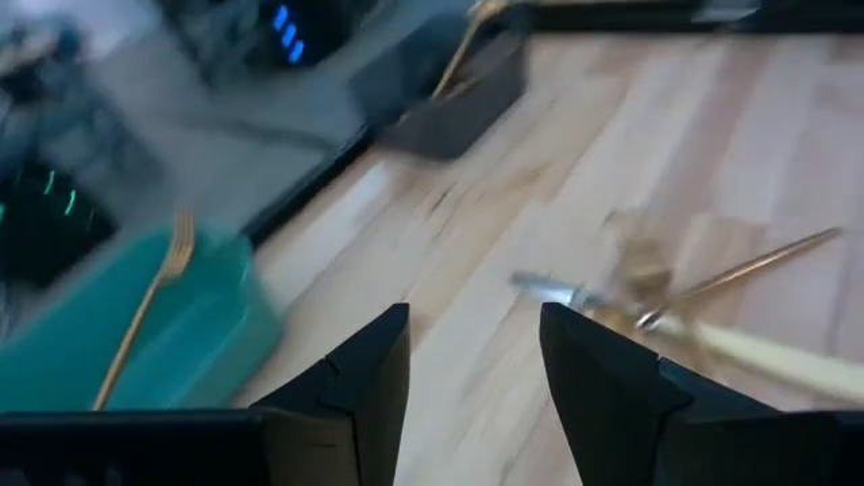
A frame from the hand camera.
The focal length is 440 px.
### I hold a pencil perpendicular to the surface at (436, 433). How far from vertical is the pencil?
0°

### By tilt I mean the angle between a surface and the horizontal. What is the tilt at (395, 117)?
90°

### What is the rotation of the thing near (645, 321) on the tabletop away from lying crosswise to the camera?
19°

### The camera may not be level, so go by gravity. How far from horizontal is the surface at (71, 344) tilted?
79°

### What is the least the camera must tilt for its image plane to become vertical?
43°

